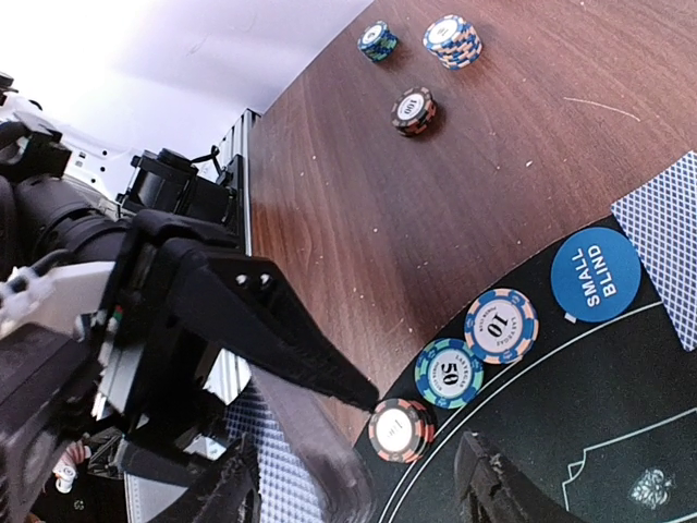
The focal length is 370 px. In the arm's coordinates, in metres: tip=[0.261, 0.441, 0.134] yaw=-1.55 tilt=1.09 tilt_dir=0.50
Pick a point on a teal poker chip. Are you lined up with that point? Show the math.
Teal poker chip: pixel (449, 375)
Where the gripper would land if lowered straight down: (360, 456)
Offset right in the image ~ -0.028 m, after correcting for the viewing angle (in raw pixels, the point is right of the landing spot)
Offset up in the image ~ 0.039 m
Image right, in the arm's axes = (cos(yaw), sin(yaw)) = (cos(-1.55), sin(-1.55)) = (0.021, -1.000)
Image up, in the arm's axes = (-sin(yaw), cos(yaw)) = (1.000, 0.021)
Move = offset right * image right + offset up * image up = -0.028 * (0.021, -1.000) + 0.039 * (1.000, 0.021) = (0.038, 0.029) m
New position = tip + move = (0.261, 0.441) + (0.038, 0.029) = (0.299, 0.470) m
Length of the move = sqrt(0.038**2 + 0.029**2) = 0.048 m
Lined up (within 0.02 m)? 0.048 >= 0.02, so no
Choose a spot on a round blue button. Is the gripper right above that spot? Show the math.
Round blue button: pixel (596, 267)
Where the gripper would land if lowered straight down: (360, 456)
Offset right in the image ~ 0.065 m
Offset up in the image ~ 0.074 m
Image right, in the arm's axes = (cos(yaw), sin(yaw)) = (cos(-1.55), sin(-1.55)) = (0.021, -1.000)
Image up, in the arm's axes = (-sin(yaw), cos(yaw)) = (1.000, 0.021)
Move = offset right * image right + offset up * image up = 0.065 * (0.021, -1.000) + 0.074 * (1.000, 0.021) = (0.075, -0.063) m
New position = tip + move = (0.261, 0.441) + (0.075, -0.063) = (0.336, 0.378) m
Length of the move = sqrt(0.075**2 + (-0.063)**2) = 0.098 m
Lined up (within 0.02 m)? 0.098 >= 0.02, so no
